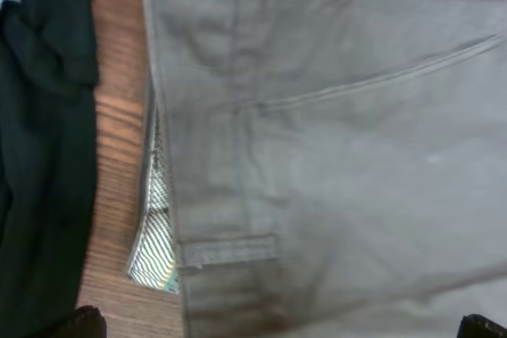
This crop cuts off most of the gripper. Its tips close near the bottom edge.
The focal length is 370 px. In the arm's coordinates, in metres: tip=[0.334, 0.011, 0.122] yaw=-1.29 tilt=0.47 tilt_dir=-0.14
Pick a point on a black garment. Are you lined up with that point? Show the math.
Black garment: pixel (7, 67)
Going straight down, the gripper lands at: (241, 253)
Error right in the picture: about -0.107 m
Error up in the picture: about 0.089 m
Picture right, in the arm's axes = (cos(yaw), sin(yaw)) = (cos(-1.29), sin(-1.29)) = (0.277, -0.961)
Picture up, in the arm's axes = (-sin(yaw), cos(yaw)) = (0.961, 0.277)
Move = error right * picture right + error up * picture up = -0.107 * (0.277, -0.961) + 0.089 * (0.961, 0.277) = (0.056, 0.127) m
New position = tip + move = (0.334, 0.011) + (0.056, 0.127) = (0.390, 0.138) m
Distance to move = sqrt(0.056^2 + 0.127^2) = 0.139 m
Lined up (within 0.02 m)? 0.139 >= 0.02, so no
